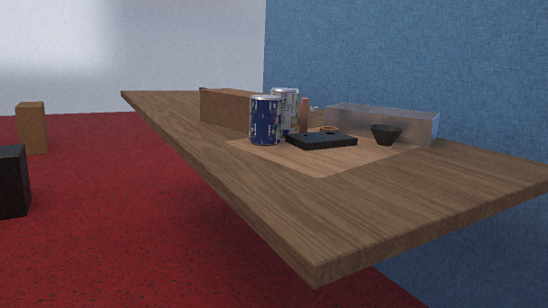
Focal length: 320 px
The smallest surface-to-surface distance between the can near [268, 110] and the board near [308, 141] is 16 mm.
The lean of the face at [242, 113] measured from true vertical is 0°.
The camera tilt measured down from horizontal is 16°.
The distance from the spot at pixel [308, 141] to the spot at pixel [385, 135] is 193 mm.
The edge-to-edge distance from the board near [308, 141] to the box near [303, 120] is 31 mm.
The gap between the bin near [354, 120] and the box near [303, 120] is 83 mm.
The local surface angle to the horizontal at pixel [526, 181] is 1°.
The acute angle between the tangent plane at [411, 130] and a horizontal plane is 90°.
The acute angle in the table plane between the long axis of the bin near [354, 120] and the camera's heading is 58°.
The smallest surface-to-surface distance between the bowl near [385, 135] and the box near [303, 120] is 157 mm.
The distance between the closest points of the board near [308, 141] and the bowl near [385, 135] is 43 mm.
